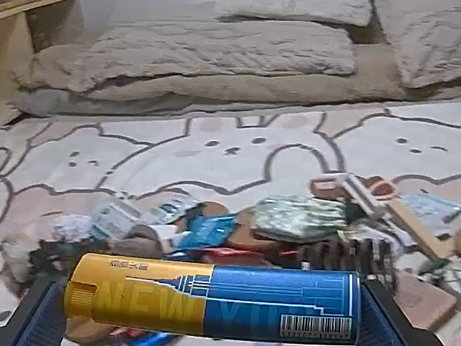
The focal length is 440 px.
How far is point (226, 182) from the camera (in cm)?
67.5
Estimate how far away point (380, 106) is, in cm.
87.0
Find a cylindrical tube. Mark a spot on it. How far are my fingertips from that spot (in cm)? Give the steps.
Where the fingertips would meet: pixel (212, 291), depth ~ 12.9 cm
Cylindrical tube: pixel (258, 304), depth ~ 10.1 cm
Ahead = object depth - fingertip depth = 10.1 - 12.9 = -2.8 cm
Right of the fingertips ~ 1.1 cm
Down from the fingertips ~ -0.4 cm
Straight-line distance = sqrt(ahead**2 + right**2 + down**2) = sqrt((-2.8)**2 + 1.1**2 + (-0.4)**2) = 3.0 cm
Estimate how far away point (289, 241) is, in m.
0.461
